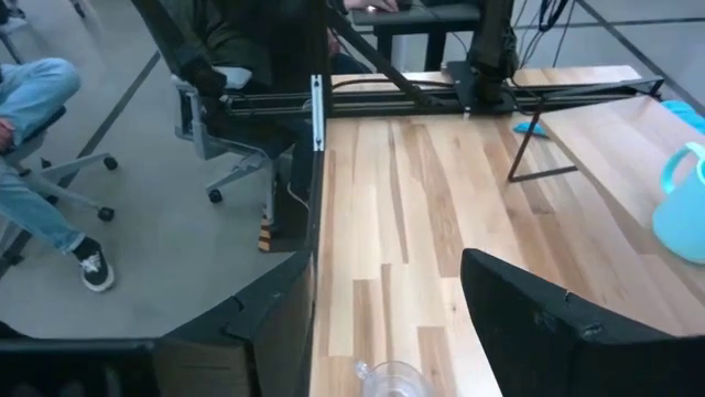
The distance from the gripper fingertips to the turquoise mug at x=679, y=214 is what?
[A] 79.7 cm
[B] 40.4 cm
[B]

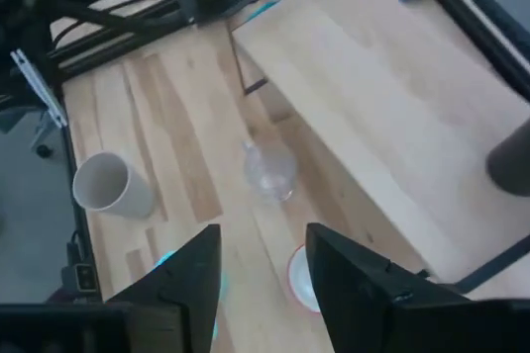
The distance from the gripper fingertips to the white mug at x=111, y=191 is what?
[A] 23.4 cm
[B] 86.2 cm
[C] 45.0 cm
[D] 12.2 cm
[C]

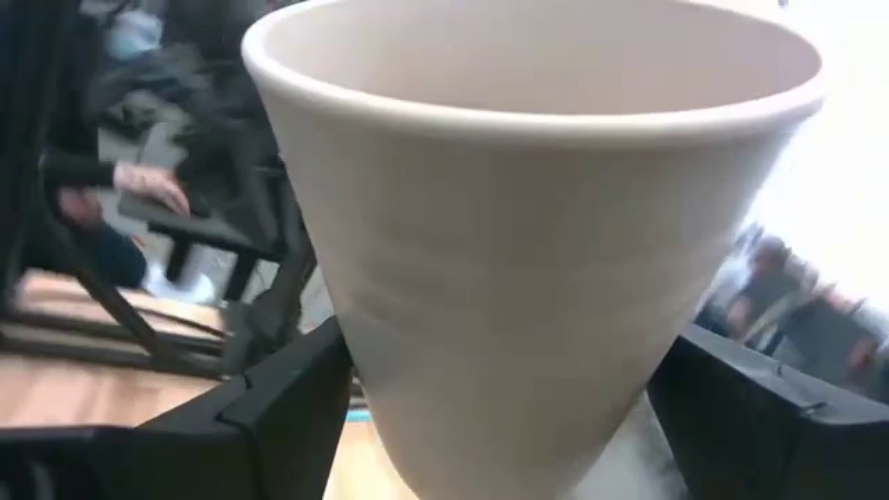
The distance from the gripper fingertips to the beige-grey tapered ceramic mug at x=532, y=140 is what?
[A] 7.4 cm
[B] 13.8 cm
[A]

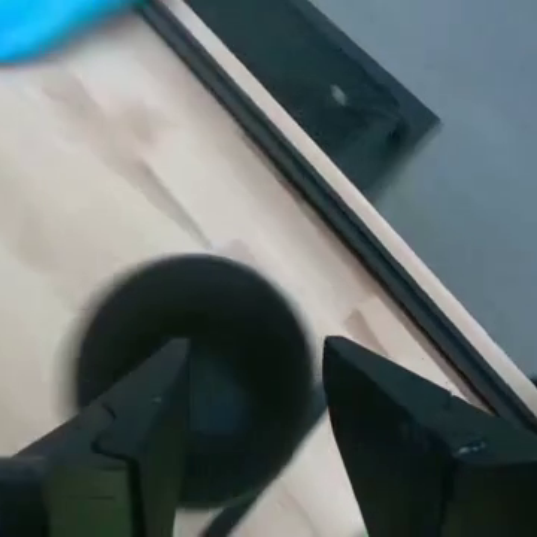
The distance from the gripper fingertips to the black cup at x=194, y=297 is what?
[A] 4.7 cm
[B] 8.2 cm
[A]

